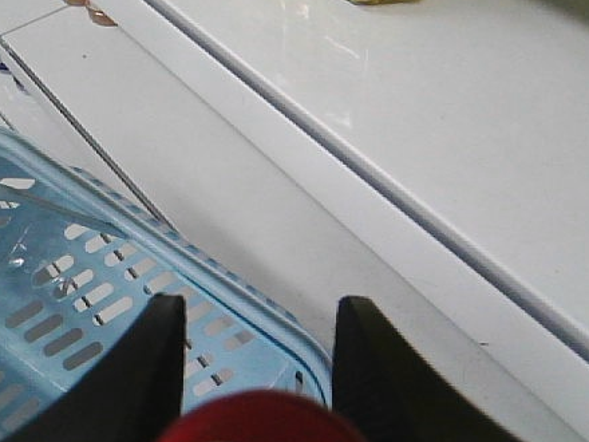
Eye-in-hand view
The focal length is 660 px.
What is the distance between the point at (x=469, y=19) and the point at (x=272, y=393), measured point to point?
[A] 0.34 metres
[B] 0.66 metres
A
What's the camera's distance to the point at (x=256, y=276)?
[A] 1.31 metres
[B] 5.76 metres
[C] 0.63 metres
[D] 2.75 metres
C
Pick the nearer of the point at (x=402, y=423) and the point at (x=557, y=315).
[A] the point at (x=557, y=315)
[B] the point at (x=402, y=423)
B
Which lies at the greater depth: the point at (x=501, y=334) or the point at (x=272, y=393)?
[A] the point at (x=501, y=334)
[B] the point at (x=272, y=393)
A
